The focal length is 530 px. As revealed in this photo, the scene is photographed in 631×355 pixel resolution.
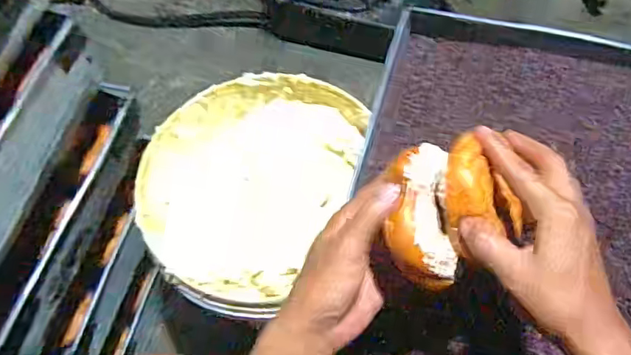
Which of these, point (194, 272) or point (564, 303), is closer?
point (564, 303)

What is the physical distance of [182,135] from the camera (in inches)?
29.38

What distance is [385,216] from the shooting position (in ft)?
1.167

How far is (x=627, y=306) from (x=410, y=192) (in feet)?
1.031

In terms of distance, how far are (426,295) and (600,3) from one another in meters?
1.155

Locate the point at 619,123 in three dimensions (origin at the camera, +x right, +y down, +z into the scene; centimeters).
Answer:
(35.6, -6.6, 58.2)

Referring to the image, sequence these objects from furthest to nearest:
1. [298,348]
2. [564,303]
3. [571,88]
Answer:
[571,88], [298,348], [564,303]

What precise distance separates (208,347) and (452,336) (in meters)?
0.296

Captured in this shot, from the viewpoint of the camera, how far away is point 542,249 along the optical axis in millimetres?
312

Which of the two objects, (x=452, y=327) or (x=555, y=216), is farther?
(x=452, y=327)

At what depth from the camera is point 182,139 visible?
74.7cm

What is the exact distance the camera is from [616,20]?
131.3cm

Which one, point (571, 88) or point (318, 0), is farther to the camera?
point (318, 0)

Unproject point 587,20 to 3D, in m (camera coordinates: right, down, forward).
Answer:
(0.701, -0.409, 1.324)

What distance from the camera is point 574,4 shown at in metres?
1.308

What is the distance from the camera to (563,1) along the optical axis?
131.0 centimetres

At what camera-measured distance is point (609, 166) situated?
561mm

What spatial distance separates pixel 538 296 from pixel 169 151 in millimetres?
542

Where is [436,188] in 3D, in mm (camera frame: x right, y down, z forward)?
(84, 7, 362)

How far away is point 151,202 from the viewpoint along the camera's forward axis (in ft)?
2.353

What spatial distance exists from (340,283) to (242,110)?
0.468 metres

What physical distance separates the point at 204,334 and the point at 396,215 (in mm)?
371

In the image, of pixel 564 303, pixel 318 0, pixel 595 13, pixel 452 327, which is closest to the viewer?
pixel 564 303
